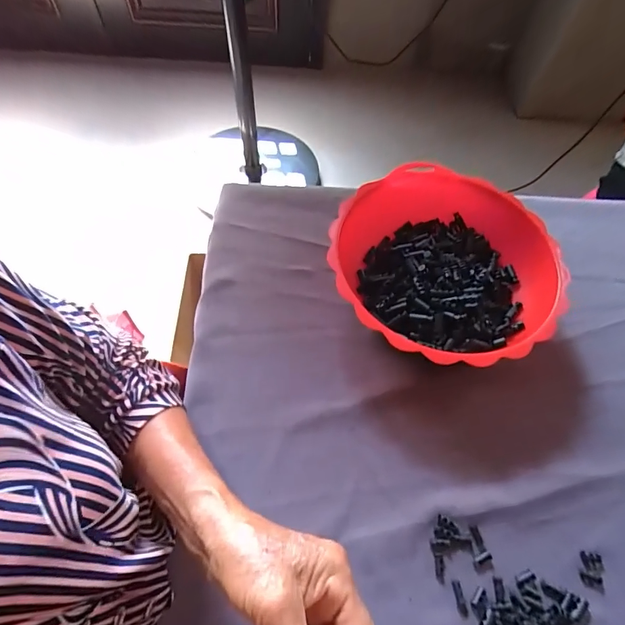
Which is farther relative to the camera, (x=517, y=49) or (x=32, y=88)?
(x=32, y=88)

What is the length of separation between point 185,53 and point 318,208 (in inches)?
64.57

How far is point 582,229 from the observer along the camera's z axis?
0.52 m

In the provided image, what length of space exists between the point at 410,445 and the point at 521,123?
1445 mm

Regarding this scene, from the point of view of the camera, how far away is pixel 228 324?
17.49 inches

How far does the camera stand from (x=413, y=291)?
41.3 centimetres

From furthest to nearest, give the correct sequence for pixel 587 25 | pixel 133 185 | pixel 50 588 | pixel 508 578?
pixel 133 185 → pixel 587 25 → pixel 508 578 → pixel 50 588

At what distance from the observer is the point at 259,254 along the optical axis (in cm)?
50.0

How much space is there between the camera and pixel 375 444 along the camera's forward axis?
1.266ft

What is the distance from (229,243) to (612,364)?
466mm

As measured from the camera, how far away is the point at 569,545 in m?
0.35

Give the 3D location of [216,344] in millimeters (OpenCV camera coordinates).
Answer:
(-105, 35, 431)

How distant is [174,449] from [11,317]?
0.442ft

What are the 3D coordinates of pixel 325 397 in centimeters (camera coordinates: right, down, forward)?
(1.3, 8.8, 40.7)

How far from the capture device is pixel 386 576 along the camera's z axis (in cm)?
33.7

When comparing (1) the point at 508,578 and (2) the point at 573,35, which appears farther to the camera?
(2) the point at 573,35

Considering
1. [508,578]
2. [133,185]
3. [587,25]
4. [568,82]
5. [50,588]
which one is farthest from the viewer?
[133,185]

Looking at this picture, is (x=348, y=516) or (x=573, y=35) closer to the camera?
(x=348, y=516)

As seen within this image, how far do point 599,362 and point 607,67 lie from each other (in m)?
1.21

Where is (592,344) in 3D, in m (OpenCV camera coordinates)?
(0.318, 0.037, 0.450)

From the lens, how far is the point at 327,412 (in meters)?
0.40

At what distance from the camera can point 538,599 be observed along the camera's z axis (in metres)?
0.33

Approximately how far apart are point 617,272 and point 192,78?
64.64 inches
